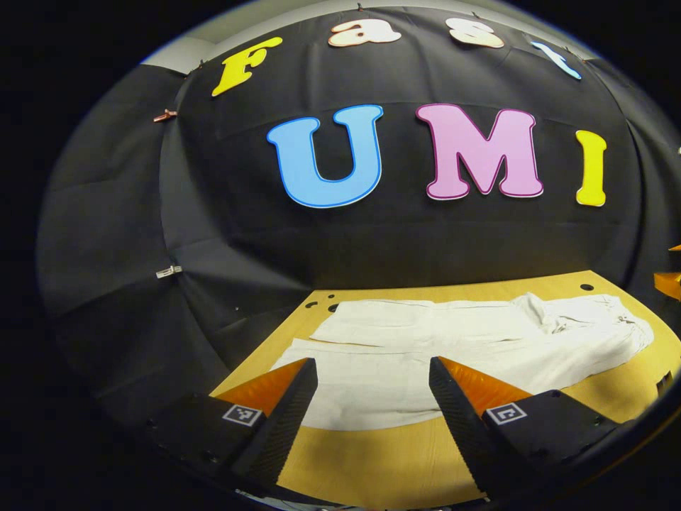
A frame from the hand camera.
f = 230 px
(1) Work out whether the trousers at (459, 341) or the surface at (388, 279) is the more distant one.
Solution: surface at (388, 279)
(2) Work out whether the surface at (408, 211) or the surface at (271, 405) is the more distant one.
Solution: surface at (408, 211)
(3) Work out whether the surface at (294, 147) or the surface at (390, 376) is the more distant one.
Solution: surface at (294, 147)
